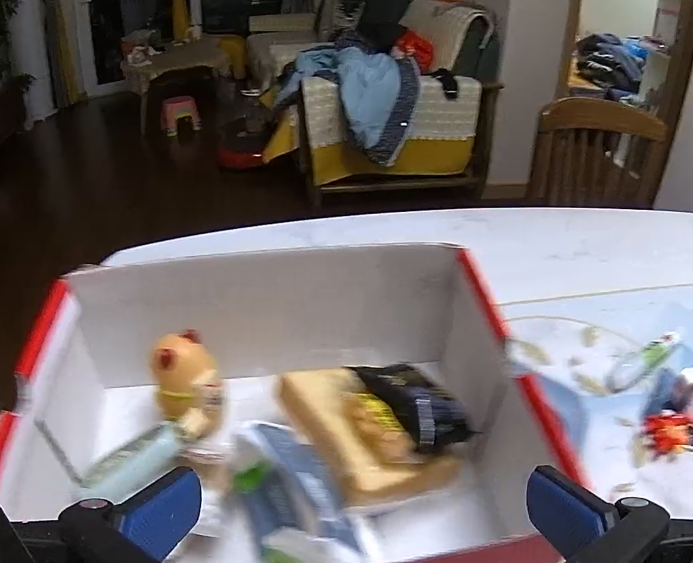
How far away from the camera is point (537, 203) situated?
1197mm

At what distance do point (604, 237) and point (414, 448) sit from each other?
465 millimetres

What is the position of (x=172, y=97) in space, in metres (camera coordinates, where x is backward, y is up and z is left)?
(-3.249, 1.309, 1.206)

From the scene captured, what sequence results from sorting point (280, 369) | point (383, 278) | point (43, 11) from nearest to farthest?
1. point (383, 278)
2. point (280, 369)
3. point (43, 11)

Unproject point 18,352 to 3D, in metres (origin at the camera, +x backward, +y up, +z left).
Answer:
(-1.467, -0.203, 1.122)

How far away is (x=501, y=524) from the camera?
0.906 feet

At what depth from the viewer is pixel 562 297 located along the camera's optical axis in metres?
0.489

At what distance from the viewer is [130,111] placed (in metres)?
3.651

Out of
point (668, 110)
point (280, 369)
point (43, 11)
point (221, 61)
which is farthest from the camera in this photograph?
point (43, 11)

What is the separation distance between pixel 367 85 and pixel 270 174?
89.3 cm

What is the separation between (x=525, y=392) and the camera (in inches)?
9.70

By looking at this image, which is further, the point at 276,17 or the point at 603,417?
the point at 276,17

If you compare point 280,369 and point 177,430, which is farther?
point 280,369

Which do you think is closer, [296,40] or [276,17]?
[296,40]

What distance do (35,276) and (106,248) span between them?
1.083 ft

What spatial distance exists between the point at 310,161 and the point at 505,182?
96.5 centimetres

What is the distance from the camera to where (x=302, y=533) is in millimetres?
221

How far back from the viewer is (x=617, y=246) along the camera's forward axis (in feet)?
1.906

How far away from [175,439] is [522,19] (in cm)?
220.1

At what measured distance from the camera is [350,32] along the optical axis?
7.375ft

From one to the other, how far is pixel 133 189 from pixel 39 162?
3.646ft

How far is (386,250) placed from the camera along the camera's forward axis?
1.124 feet

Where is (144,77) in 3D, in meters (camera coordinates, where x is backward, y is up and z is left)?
(-2.915, 1.348, 1.291)
